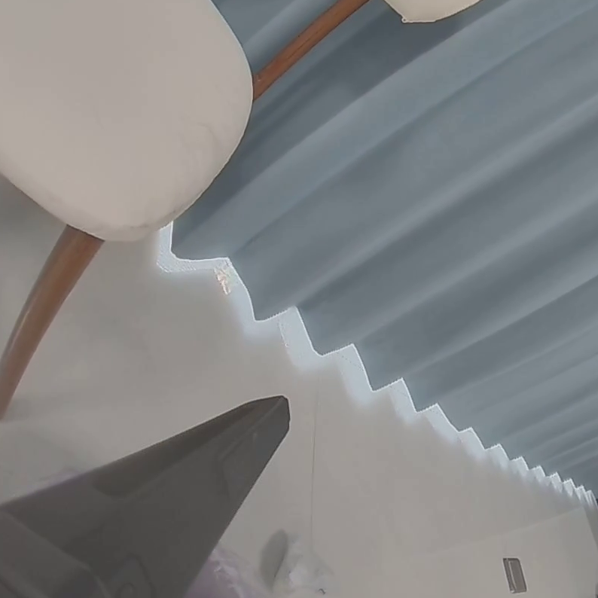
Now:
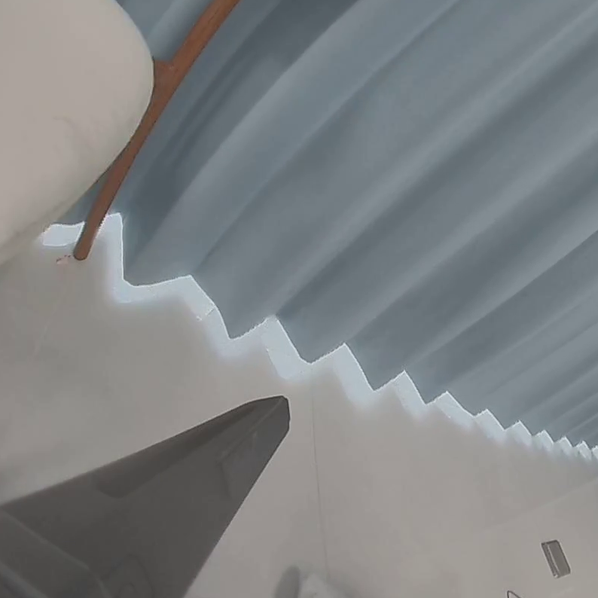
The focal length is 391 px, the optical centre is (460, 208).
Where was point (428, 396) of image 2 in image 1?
[419, 405]
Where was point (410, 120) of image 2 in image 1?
[451, 156]
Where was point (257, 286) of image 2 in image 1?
[287, 278]
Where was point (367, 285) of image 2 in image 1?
[386, 292]
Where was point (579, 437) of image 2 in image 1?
[553, 468]
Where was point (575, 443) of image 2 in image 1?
[548, 474]
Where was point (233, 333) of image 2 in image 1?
[258, 315]
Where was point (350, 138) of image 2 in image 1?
[396, 163]
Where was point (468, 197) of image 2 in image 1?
[488, 228]
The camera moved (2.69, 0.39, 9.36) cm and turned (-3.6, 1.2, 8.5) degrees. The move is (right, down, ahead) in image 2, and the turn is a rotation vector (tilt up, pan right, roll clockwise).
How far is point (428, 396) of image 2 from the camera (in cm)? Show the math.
Match in image 1: (419, 405)
Lens distortion: too large to triangulate
Estimated depth: about 100.5 cm
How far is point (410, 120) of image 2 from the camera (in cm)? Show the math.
Match in image 1: (451, 156)
Lens distortion: small
Without the rotation = (451, 156) rotated by (3.6, -1.2, -8.5) degrees = (433, 133)
Parallax in x = 433 - 410 = 23 px
Pixels from centre = 433 - 460 = -27 px
Depth = (focal length * move right - pixels from centre * move ahead) / parallax = (391 * 2.69 - (-27) * 9.36) / 23 = (1051.79 - (-252.72)) / 23 = 1304.51 / 23 = 56.7 cm
